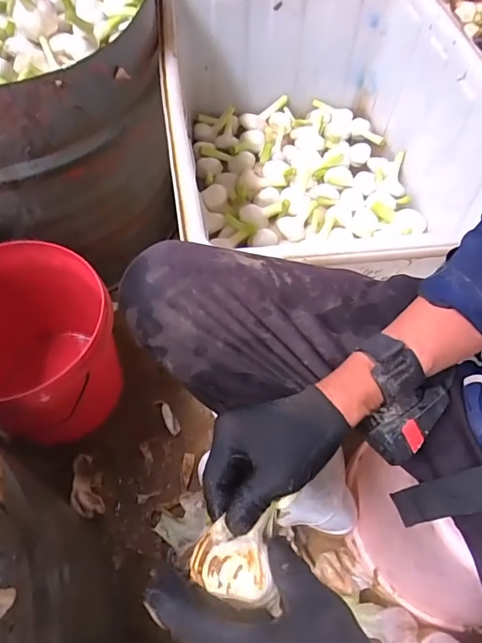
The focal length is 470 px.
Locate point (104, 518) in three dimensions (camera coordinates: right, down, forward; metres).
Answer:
(-0.210, 0.303, 0.717)

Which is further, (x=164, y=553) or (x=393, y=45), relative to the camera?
(x=393, y=45)

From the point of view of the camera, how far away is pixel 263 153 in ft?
3.42

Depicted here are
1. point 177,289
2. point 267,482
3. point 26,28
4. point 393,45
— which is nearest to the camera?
point 267,482

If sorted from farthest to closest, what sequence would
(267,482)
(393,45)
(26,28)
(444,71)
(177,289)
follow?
(393,45), (444,71), (26,28), (177,289), (267,482)

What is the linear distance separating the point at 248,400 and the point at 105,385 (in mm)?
455

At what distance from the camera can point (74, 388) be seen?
2.036 feet

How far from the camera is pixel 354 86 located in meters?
1.10

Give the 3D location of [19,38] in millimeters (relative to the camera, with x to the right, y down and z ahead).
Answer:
(-333, -425, 704)

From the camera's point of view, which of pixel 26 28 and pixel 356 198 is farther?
pixel 356 198

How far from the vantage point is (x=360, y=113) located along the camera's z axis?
110.0cm

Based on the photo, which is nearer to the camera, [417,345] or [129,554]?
[417,345]

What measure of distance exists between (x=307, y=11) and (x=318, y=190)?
1.153 feet

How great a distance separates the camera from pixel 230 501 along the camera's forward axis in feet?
1.09

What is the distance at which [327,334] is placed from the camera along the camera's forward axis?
1.419ft

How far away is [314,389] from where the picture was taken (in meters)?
0.35

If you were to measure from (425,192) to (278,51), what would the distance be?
17.62 inches

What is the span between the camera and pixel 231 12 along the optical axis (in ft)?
3.04

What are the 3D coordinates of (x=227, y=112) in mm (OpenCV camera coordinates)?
(-32, -481, 1081)

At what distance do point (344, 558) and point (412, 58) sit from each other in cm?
89.8

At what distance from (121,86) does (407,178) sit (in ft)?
1.95

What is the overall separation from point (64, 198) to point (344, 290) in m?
0.49

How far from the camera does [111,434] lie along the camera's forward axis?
83.3 cm
